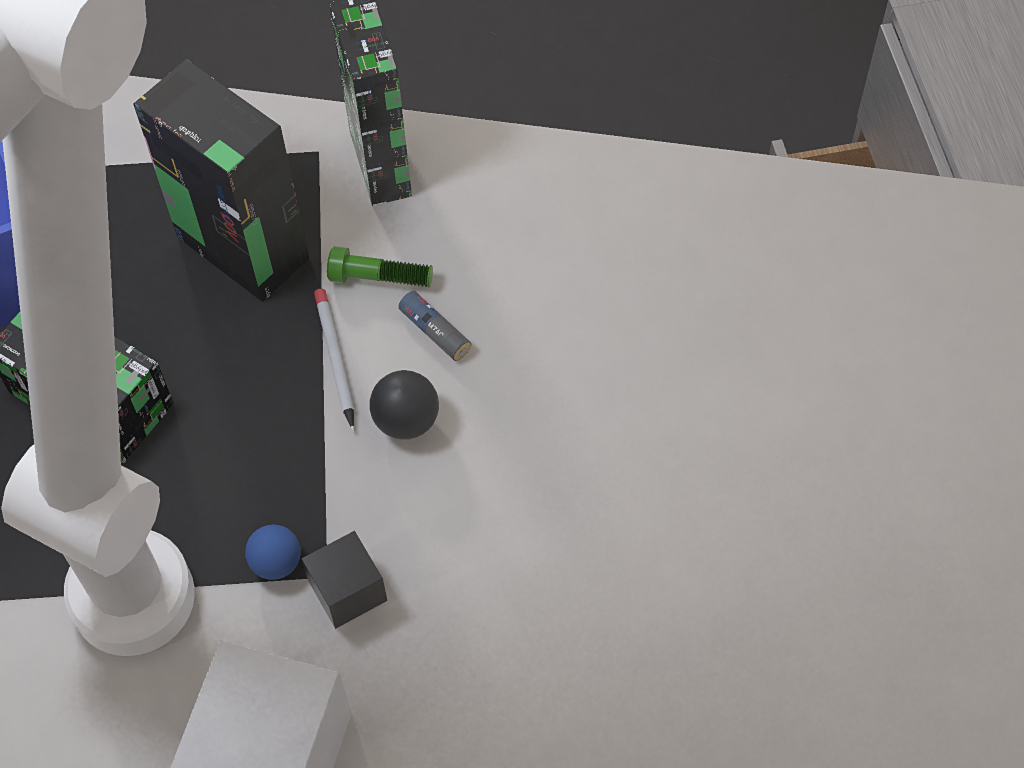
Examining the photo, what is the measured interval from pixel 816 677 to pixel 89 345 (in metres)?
0.608

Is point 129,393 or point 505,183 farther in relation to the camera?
point 505,183

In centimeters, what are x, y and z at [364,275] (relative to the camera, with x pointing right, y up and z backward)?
(-12.6, 9.3, -148.0)

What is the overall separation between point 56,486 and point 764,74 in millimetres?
1819

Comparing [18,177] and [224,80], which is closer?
[18,177]

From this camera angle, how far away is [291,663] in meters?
1.232

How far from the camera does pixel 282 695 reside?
1.221 metres

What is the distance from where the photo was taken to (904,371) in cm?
144.6

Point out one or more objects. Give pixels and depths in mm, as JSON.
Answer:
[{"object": "ball", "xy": [272, 552], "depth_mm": 1330}]

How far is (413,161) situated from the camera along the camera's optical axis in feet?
5.118

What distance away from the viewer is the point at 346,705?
4.207 feet

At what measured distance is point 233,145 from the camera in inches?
52.58

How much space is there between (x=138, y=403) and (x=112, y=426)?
0.847ft

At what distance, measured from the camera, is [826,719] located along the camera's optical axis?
1.302 metres

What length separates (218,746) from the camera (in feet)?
3.949

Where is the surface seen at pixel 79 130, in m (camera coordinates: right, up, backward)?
(-0.237, 0.139, -0.945)

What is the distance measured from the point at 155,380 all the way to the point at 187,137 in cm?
19.9

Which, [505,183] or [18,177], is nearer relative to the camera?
[18,177]
